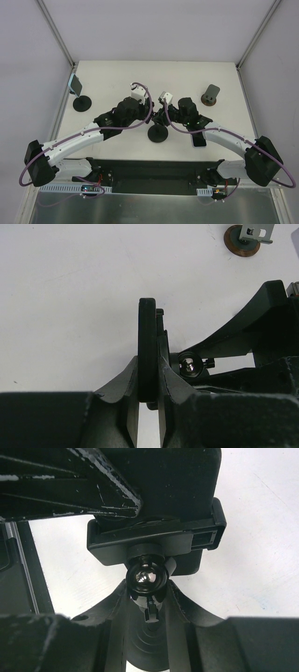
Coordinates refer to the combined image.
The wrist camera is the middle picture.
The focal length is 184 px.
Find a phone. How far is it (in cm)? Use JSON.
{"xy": [147, 329], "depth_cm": 12.0}
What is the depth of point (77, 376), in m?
0.342
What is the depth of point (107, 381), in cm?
34.5
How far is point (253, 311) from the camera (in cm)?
13.7
